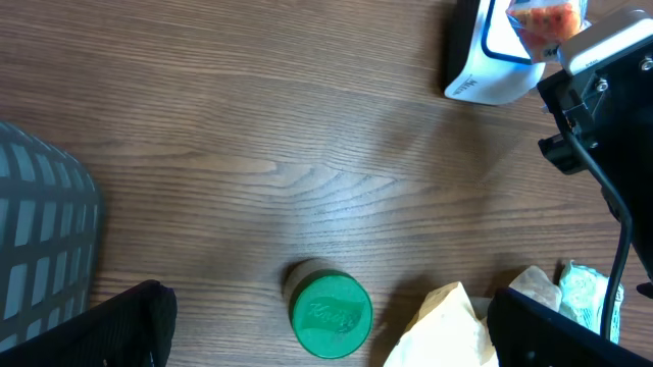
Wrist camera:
Q1. Is the surface at (404, 213) more distant from the camera than 190 mm? Answer in JSON.
A1. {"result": true}

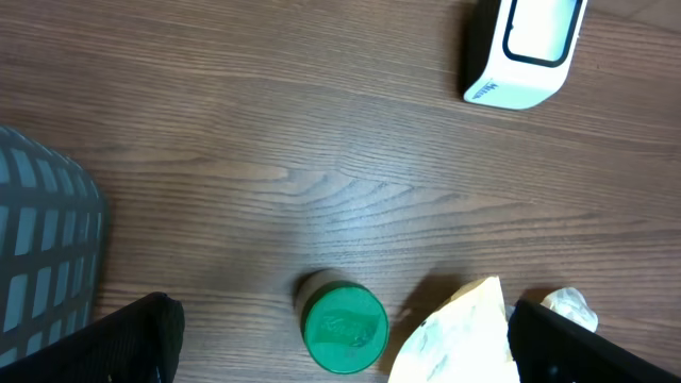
Q2. Is the surface at (292, 257) more distant from the camera than 180 mm? Answer in JSON.
A2. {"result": true}

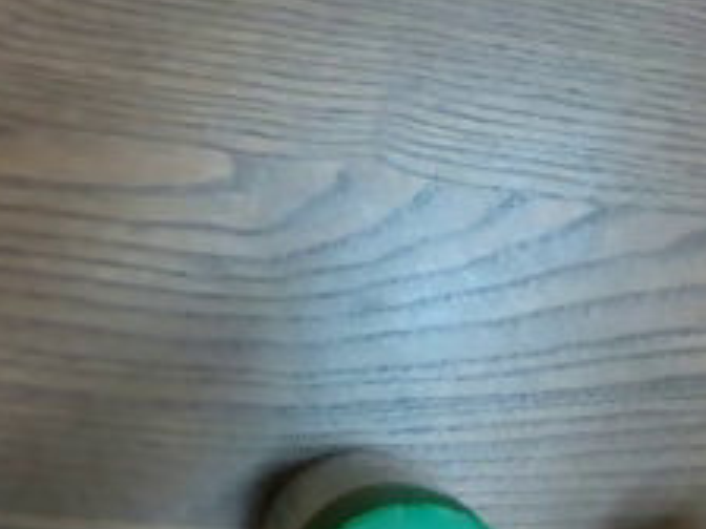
Q3. Is the surface at (222, 489) more distant from the camera than 200 mm? Answer in JSON.
A3. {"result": true}

